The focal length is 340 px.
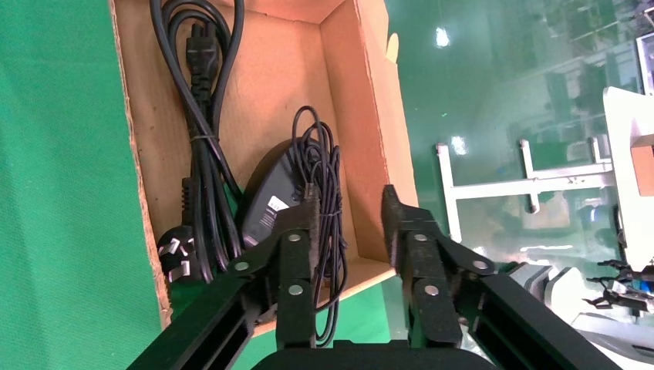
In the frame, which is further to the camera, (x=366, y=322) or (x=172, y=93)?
(x=366, y=322)

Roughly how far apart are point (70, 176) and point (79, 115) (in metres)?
0.037

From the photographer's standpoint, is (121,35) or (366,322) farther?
(366,322)

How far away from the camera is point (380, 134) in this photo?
0.927 ft

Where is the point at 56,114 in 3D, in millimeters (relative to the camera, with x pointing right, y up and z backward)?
(-155, 42, -190)

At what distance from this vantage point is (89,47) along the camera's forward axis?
20.3cm

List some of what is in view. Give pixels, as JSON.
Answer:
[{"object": "mouse", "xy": [266, 197]}, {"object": "power cord", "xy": [202, 146]}]

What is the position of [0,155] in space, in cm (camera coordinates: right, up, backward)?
(-17.1, 1.7, -17.4)

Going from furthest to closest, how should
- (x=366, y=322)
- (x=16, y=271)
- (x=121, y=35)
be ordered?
1. (x=366, y=322)
2. (x=121, y=35)
3. (x=16, y=271)

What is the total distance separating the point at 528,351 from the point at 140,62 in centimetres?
25.1

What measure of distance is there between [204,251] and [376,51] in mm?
216

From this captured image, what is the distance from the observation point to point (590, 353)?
6.7cm

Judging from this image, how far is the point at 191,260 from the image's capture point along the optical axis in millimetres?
204

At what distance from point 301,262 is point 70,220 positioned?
0.547 feet

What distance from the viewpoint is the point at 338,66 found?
0.303 m

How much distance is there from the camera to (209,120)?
225mm

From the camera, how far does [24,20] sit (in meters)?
0.186

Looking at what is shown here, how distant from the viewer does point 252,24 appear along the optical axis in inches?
10.65
